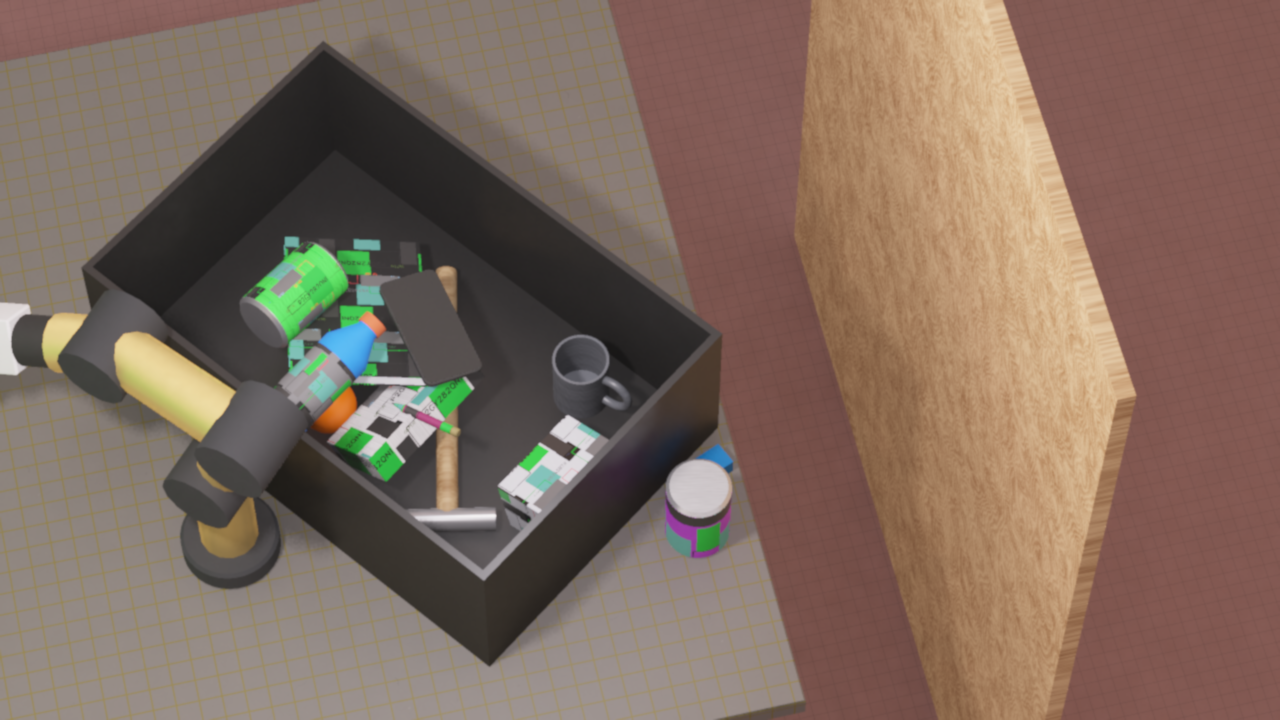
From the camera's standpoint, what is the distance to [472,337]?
471.6 cm

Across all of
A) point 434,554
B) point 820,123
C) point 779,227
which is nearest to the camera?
point 434,554

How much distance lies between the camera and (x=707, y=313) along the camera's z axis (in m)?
5.68

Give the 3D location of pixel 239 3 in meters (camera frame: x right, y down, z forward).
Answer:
(-0.590, -0.525, 5.938)

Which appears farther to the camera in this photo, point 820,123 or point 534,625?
point 820,123

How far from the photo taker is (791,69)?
5.89 m

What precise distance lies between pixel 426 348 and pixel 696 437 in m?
0.33

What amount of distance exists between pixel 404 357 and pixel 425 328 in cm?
4.1

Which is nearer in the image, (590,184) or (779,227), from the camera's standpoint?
(590,184)

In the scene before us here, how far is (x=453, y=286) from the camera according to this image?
186.00 inches

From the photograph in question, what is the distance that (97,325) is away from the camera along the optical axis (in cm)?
439.6

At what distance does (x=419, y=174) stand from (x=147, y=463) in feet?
1.52

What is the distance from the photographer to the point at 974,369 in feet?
15.32

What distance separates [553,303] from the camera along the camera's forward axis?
4714 millimetres

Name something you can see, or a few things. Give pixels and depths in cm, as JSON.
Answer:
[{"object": "mug", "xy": [584, 378], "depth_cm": 468.6}]

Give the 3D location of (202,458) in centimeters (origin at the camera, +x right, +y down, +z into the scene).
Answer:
(-46.5, 10.5, 428.8)

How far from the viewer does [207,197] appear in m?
4.64

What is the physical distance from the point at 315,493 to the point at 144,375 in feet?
0.86
